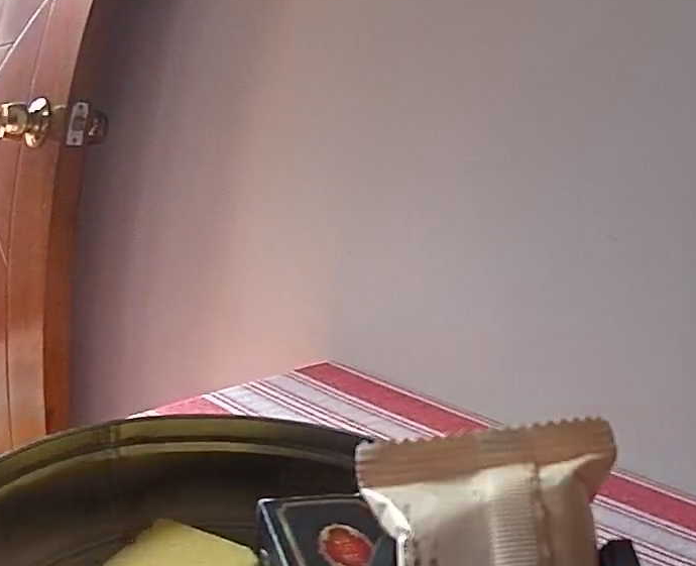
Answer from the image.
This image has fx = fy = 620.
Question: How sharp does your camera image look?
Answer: It looks somewhat soft and grainy rather than crisp.

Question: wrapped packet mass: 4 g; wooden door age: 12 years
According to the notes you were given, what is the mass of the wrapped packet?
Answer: 4 g

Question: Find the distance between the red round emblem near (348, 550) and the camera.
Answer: About 0.218 m.

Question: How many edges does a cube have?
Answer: 12 edges

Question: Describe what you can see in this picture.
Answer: A round metal container holding a few items, including a wrapped packet and a dark box, sits by a red and white striped cloth, with a plain wall and a wooden door with a brass-coloured knob behind.

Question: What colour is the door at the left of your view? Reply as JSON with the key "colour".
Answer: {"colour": "reddish-brown"}

